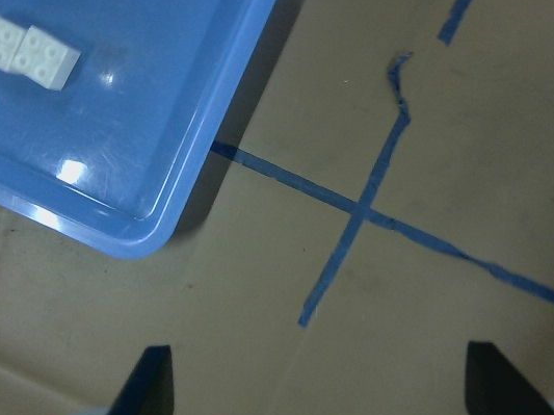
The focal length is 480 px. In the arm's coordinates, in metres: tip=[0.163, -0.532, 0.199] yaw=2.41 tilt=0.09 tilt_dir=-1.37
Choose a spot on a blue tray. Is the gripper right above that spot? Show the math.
Blue tray: at (164, 8)
Going straight down, the gripper lands at: (316, 245)
Offset right in the image ≈ -0.108 m
Offset up in the image ≈ 0.177 m
Image right, in the arm's axes = (cos(yaw), sin(yaw)) = (cos(2.41), sin(2.41)) = (-0.744, 0.668)
Image up, in the arm's axes = (-sin(yaw), cos(yaw)) = (-0.668, -0.744)
Move = offset right × image right + offset up × image up = -0.108 × (-0.744, 0.668) + 0.177 × (-0.668, -0.744) = (-0.038, -0.204) m
Target = tip + move = (0.163, -0.532) + (-0.038, -0.204) = (0.125, -0.736) m
Length of the move = √((-0.038)² + (-0.204)²) = 0.208 m
Lined up (within 0.02 m)? 0.208 ≥ 0.02, so no
